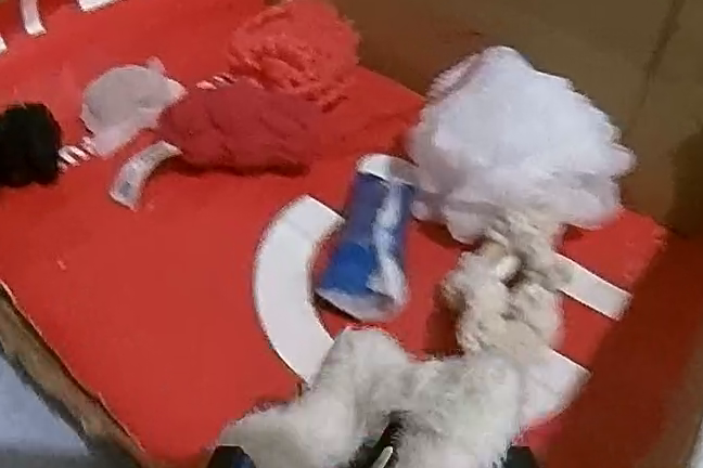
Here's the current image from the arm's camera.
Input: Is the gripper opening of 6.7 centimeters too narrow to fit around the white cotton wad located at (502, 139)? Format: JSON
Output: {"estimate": true}
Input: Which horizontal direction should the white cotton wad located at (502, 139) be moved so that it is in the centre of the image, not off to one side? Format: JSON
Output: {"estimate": "left"}
